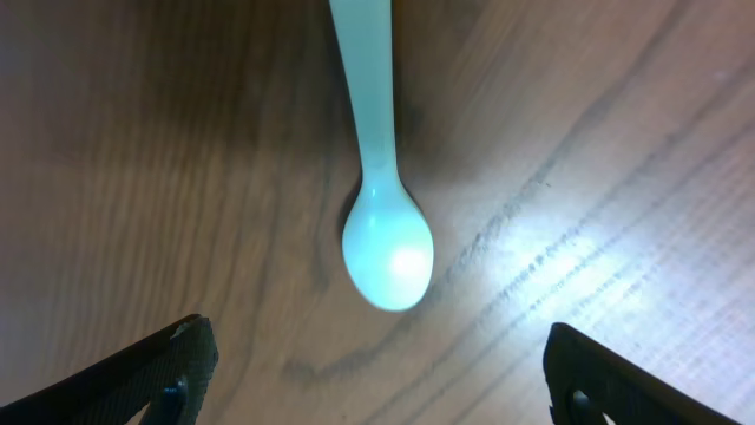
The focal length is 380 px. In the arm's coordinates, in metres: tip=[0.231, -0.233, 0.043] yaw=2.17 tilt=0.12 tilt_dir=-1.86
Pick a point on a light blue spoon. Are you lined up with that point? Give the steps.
Light blue spoon: pixel (386, 231)
Going straight down, the gripper lands at: (384, 262)
Error right in the image ≈ 0.001 m
Error up in the image ≈ 0.012 m
Image right, in the arm's axes = (cos(yaw), sin(yaw)) = (cos(2.17), sin(2.17)) = (-0.564, 0.826)
Image up, in the arm's axes = (-sin(yaw), cos(yaw)) = (-0.826, -0.564)
Move = error right × image right + error up × image up = 0.001 × (-0.564, 0.826) + 0.012 × (-0.826, -0.564) = (-0.010, -0.006) m
Target = tip + move = (0.231, -0.233) + (-0.010, -0.006) = (0.221, -0.239) m
Length of the move = √((-0.010)² + (-0.006)²) = 0.012 m
Lined up (within 0.02 m)? 0.012 < 0.02, so yes
